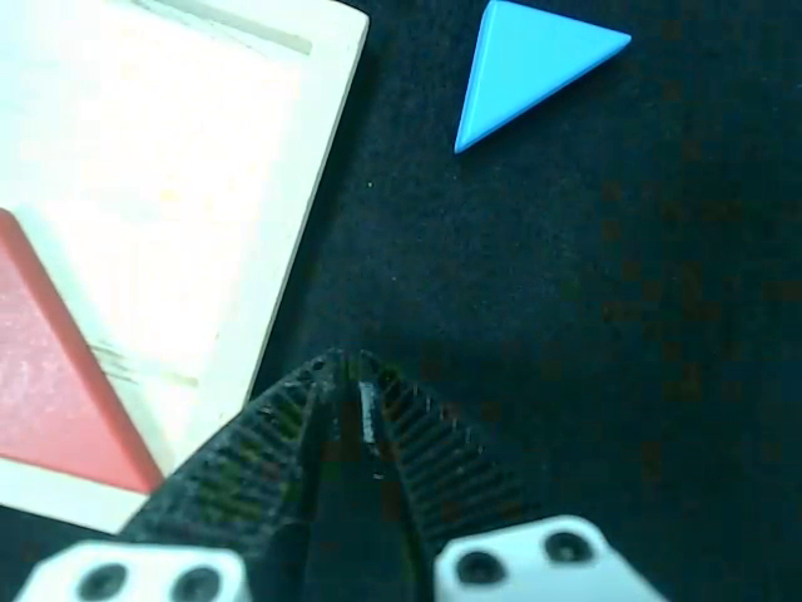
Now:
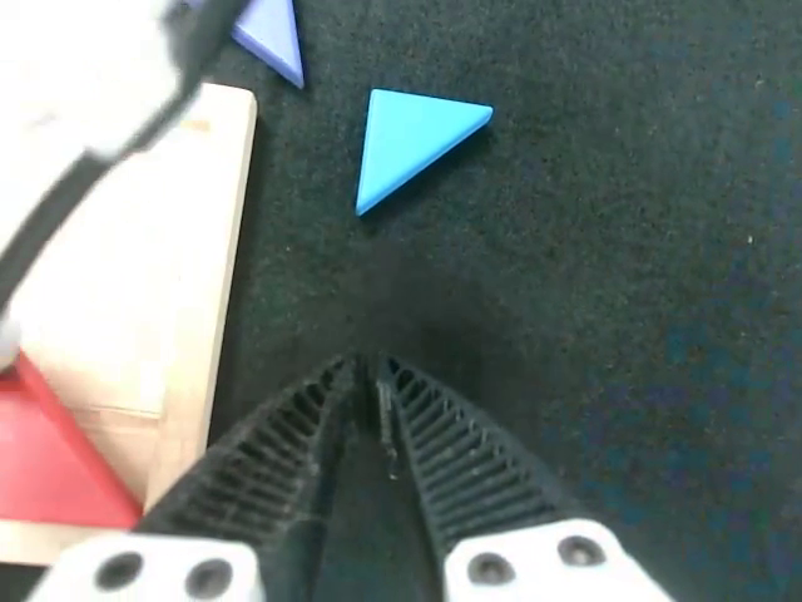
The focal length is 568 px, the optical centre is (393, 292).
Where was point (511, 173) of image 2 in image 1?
[636, 119]
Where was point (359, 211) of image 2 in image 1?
[457, 149]
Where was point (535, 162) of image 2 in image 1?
[666, 108]
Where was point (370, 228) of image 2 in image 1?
[469, 170]
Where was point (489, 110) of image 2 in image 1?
[626, 40]
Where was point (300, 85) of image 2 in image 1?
out of view
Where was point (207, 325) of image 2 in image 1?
[278, 265]
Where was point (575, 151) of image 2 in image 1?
[714, 99]
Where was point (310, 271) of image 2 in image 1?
[394, 214]
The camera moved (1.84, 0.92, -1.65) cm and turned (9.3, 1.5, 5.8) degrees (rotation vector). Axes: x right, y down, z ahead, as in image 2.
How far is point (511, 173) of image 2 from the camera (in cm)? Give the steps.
Same point in image 1: (636, 119)
Lens distortion: small
Corrected for the turn = (636, 119) rotated by (-9.3, -1.5, -5.8) degrees = (597, 195)
Parallax in x = 597 - 511 = 86 px
Pixels from centre = 597 - 393 = 204 px
Depth = (focal length × move right - pixels from centre × move ahead) / parallax = (568 × 1.84 - 204 × (-1.65)) / 86 = (1045.12 - (-336.6)) / 86 = 1381.72 / 86 = 16.1 cm
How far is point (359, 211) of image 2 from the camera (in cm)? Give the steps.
Same point in image 1: (457, 149)
Lens distortion: small
Corrected for the turn = (457, 149) rotated by (-9.3, -1.5, -5.8) degrees = (431, 239)
Parallax in x = 431 - 359 = 72 px
Pixels from centre = 431 - 393 = 38 px
Depth = (focal length × move right - pixels from centre × move ahead) / parallax = (568 × 1.84 - 38 × (-1.65)) / 72 = (1045.12 - (-62.7)) / 72 = 1107.82 / 72 = 15.4 cm
